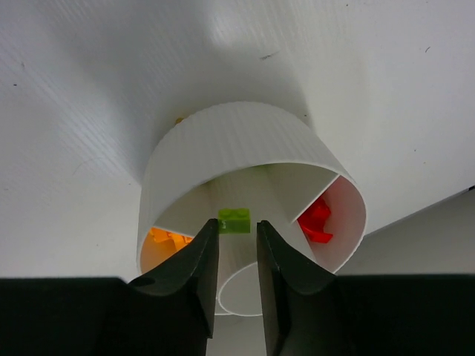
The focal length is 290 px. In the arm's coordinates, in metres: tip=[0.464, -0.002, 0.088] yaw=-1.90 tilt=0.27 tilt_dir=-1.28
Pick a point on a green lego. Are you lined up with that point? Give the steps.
Green lego: at (234, 220)
Spot straight below the gripper: (237, 223)
Gap right in the image ≈ -0.001 m
Gap up in the image ≈ 0.001 m
Image right, in the arm's axes = (cos(yaw), sin(yaw)) = (cos(-1.90), sin(-1.90)) = (-0.323, -0.946)
Image up, in the arm's axes = (-sin(yaw), cos(yaw)) = (0.946, -0.323)
Move = gap right · image right + gap up · image up = -0.001 · (-0.323, -0.946) + 0.001 · (0.946, -0.323) = (0.001, 0.001) m
Target = tip + move = (0.464, -0.002) + (0.001, 0.001) = (0.465, -0.001) m
Length of the move = √(0.001² + 0.001²) = 0.001 m
Lined up (within 0.02 m)? 0.001 < 0.02, so yes
